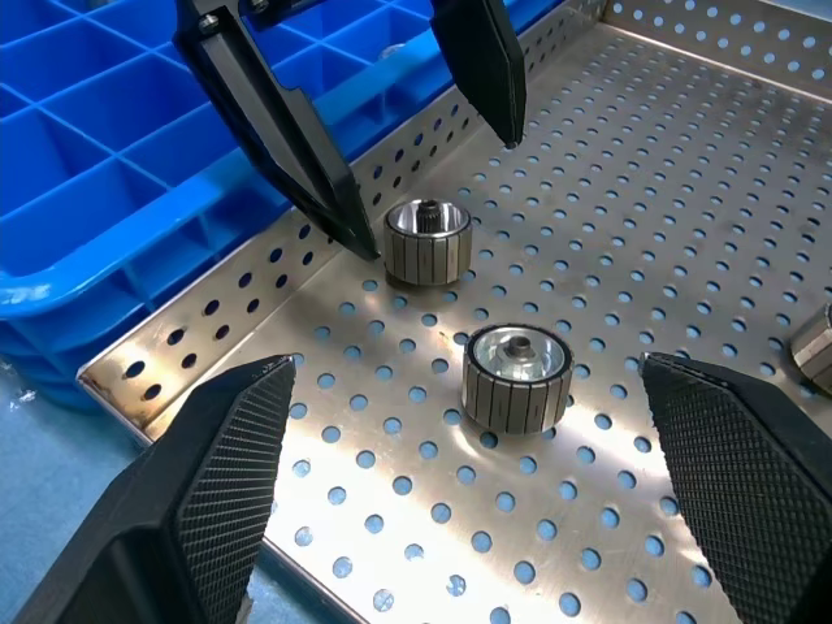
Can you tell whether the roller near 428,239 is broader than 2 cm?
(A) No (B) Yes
(B) Yes
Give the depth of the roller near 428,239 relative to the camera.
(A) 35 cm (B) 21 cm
(B) 21 cm
